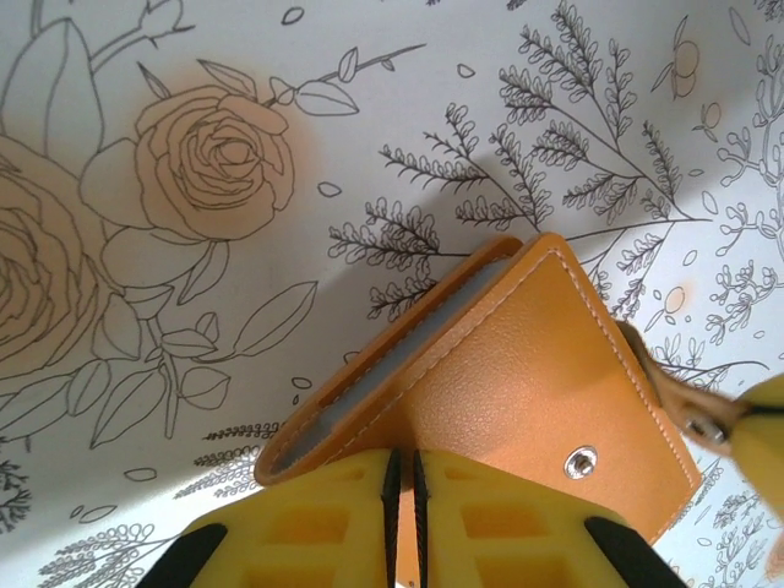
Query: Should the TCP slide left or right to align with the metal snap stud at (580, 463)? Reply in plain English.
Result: It's right for the metal snap stud at (580, 463).
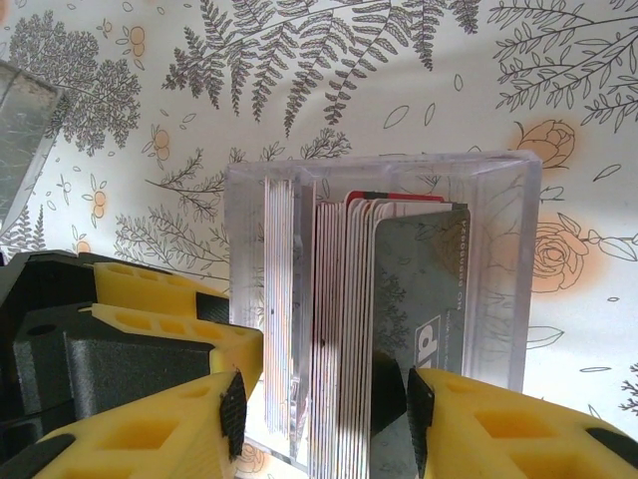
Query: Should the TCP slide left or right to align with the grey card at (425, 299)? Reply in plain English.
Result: It's right for the grey card at (425, 299).
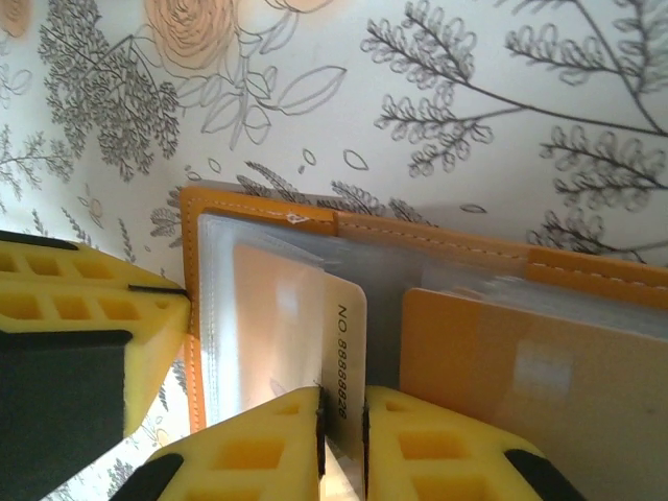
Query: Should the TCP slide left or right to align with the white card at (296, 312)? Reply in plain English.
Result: It's left for the white card at (296, 312).
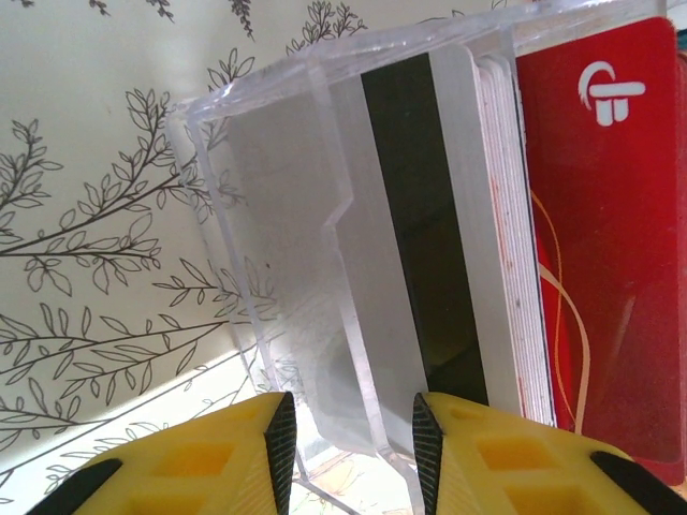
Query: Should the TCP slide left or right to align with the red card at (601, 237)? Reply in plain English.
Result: It's right for the red card at (601, 237).
